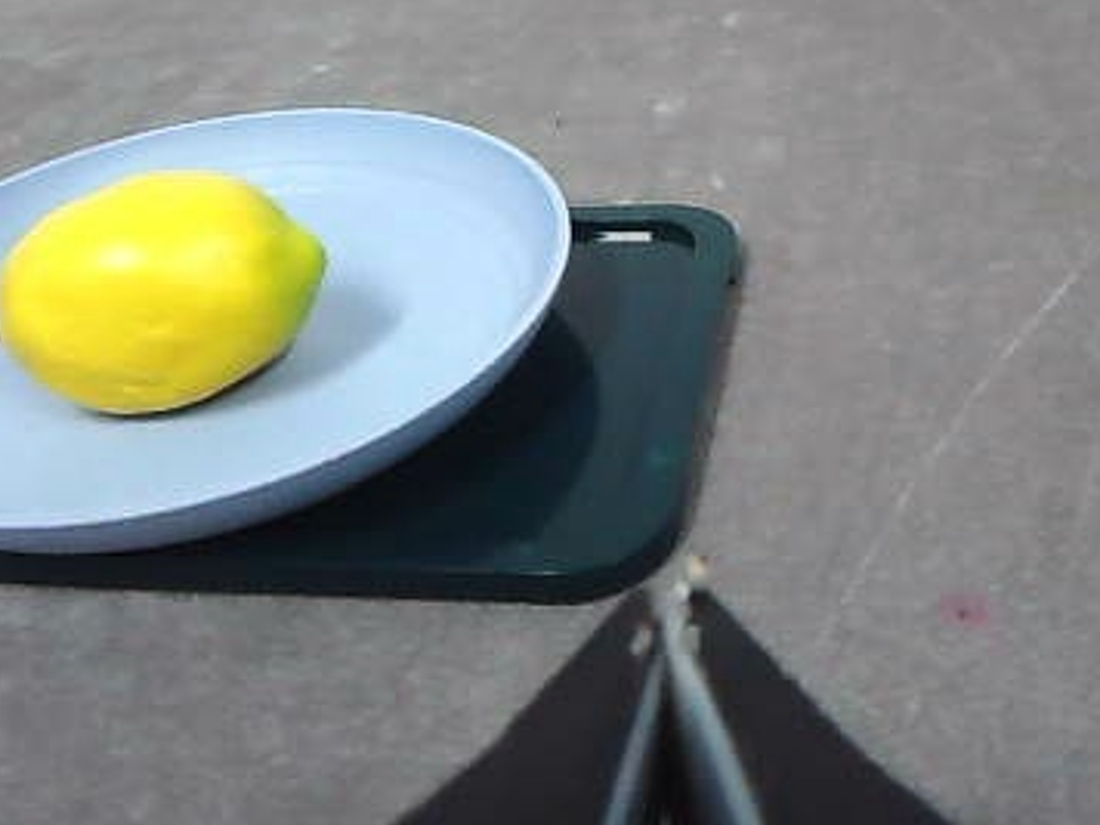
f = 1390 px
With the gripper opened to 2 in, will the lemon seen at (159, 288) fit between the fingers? no
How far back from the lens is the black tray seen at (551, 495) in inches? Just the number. 12.6
